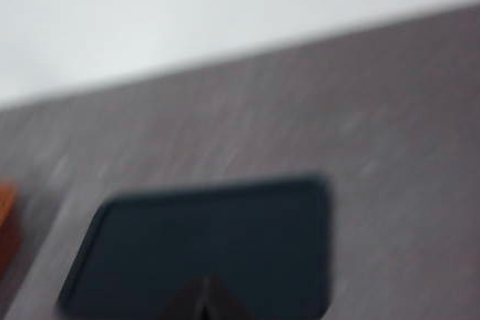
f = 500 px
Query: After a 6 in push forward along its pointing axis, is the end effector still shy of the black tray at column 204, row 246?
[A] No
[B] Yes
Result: B
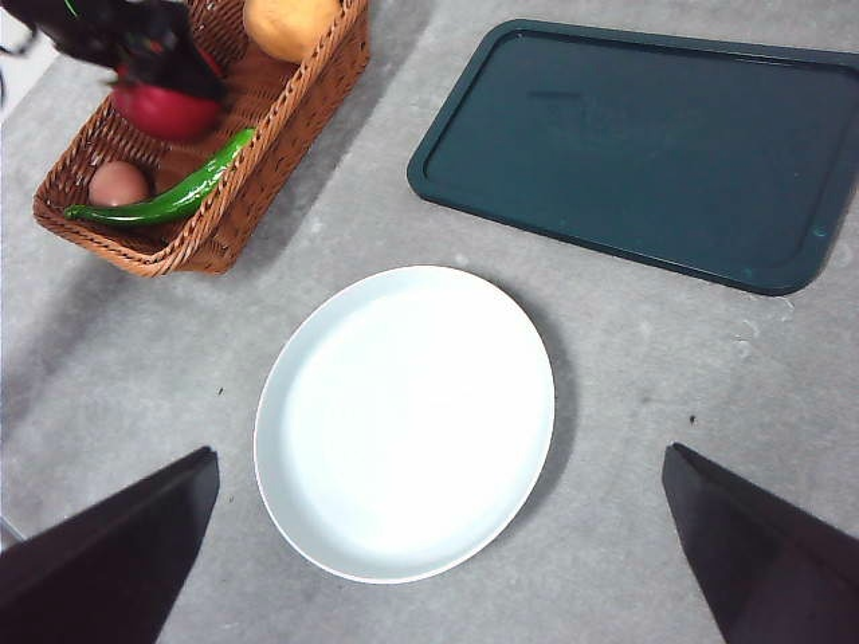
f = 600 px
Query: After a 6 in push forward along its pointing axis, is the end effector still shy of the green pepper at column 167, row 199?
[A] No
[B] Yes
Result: B
